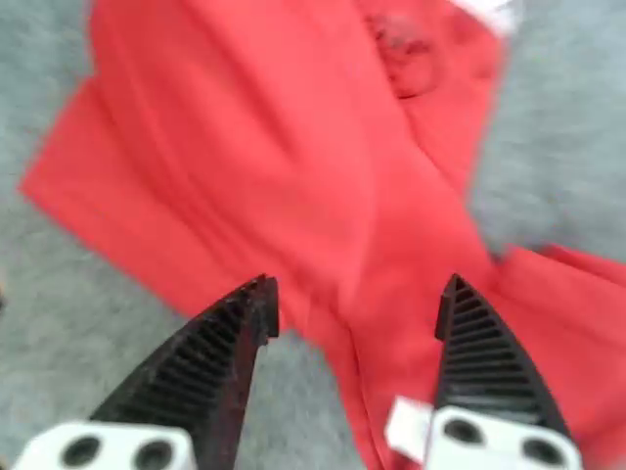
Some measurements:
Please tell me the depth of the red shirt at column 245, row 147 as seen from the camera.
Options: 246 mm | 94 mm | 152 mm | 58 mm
152 mm
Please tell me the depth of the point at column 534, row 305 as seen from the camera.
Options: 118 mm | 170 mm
170 mm
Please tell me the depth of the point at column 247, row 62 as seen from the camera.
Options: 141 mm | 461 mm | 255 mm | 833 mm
141 mm
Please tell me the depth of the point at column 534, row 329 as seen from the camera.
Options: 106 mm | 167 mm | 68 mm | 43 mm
167 mm
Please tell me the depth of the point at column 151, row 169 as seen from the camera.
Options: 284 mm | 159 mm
159 mm
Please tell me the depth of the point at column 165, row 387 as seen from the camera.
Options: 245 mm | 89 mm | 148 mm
89 mm
